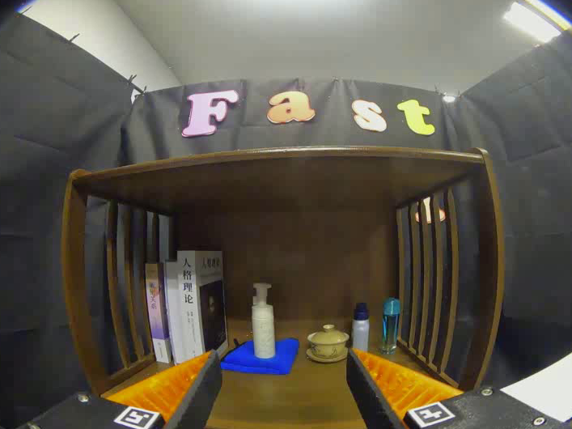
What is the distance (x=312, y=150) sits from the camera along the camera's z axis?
10.53 inches

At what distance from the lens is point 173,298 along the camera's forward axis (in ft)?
1.383

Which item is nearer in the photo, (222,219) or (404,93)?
(222,219)

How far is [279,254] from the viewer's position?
59.6cm

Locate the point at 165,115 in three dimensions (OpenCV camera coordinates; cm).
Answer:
(-60.1, -59.7, 116.8)

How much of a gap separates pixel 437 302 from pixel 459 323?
0.827 m

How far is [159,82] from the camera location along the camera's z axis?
213.2 cm

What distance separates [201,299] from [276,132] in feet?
3.063

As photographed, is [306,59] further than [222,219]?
Yes

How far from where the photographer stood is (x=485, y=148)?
0.972 metres

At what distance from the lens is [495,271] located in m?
0.220

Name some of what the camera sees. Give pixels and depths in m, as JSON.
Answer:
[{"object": "dark brown wooden cabinet", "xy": [78, 281], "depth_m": 0.264}, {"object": "white plastic pump bottle", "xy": [264, 331], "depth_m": 0.460}, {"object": "polished wooden countertop", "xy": [281, 405], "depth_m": 0.287}, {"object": "saucer", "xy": [328, 360], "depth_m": 0.430}, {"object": "slim teal bottle", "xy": [390, 324], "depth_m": 0.467}]

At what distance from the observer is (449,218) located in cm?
33.7

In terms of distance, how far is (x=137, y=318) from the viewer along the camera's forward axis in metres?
0.391

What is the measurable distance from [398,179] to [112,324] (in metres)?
1.055

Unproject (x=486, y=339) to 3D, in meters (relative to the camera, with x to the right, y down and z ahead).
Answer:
(0.234, 0.153, 0.203)

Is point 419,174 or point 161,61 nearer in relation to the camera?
point 419,174

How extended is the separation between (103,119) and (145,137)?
260 millimetres
